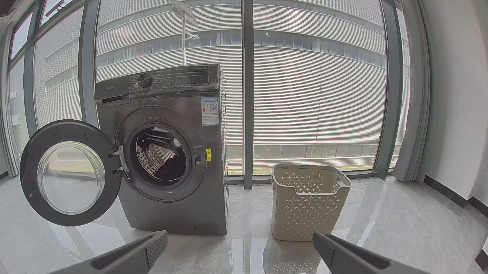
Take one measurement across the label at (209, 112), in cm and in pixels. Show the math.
Physical size ≈ 10.9 cm
Endpoints: (209, 96), (210, 125)
Size in pixels = sqrt((210 - 209)^2 + (125 - 96)^2) = 29 px
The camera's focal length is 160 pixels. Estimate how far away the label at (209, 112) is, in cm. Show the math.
Depth = focal length * physical size / size in pixels = 160 * 10.9 / 29 = 60.1 cm
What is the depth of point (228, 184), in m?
1.337
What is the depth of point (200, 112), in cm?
57.5
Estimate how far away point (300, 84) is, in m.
1.113
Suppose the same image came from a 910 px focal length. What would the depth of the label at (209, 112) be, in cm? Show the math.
Depth = focal length * physical size / size in pixels = 910 * 10.9 / 29 = 342.0 cm
